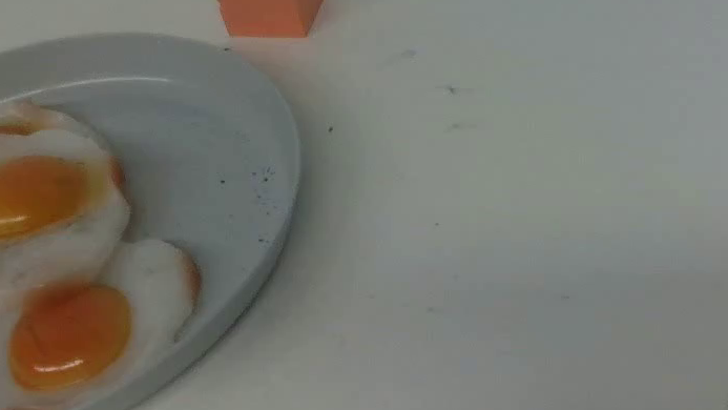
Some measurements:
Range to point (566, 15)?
40 centimeters
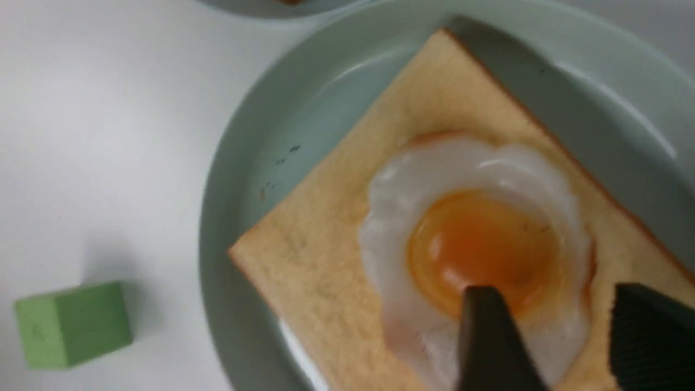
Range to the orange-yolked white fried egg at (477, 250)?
14 centimeters
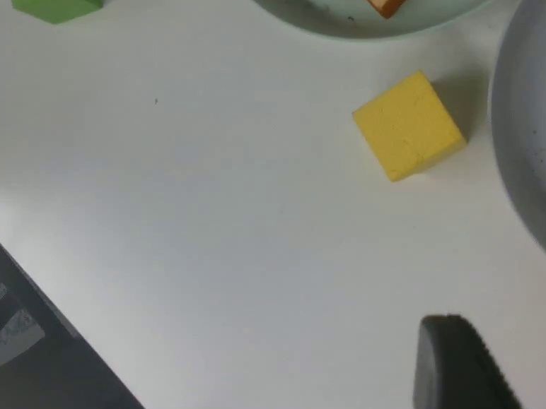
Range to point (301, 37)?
33 centimeters
